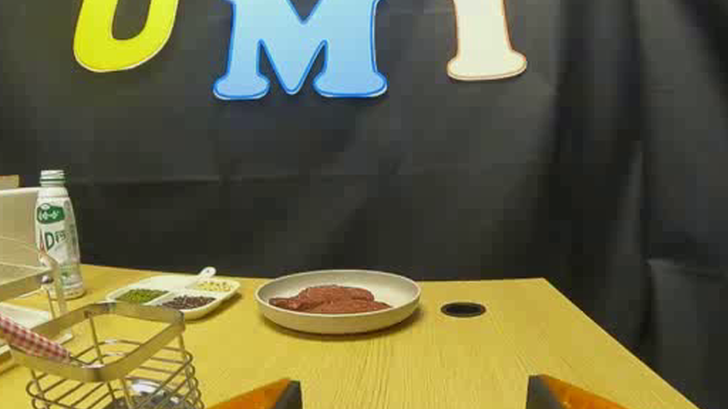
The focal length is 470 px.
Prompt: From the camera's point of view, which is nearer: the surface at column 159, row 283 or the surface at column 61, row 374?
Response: surface at column 61, row 374

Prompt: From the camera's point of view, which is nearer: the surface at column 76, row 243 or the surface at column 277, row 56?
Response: surface at column 76, row 243

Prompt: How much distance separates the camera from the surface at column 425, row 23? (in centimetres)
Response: 87.1

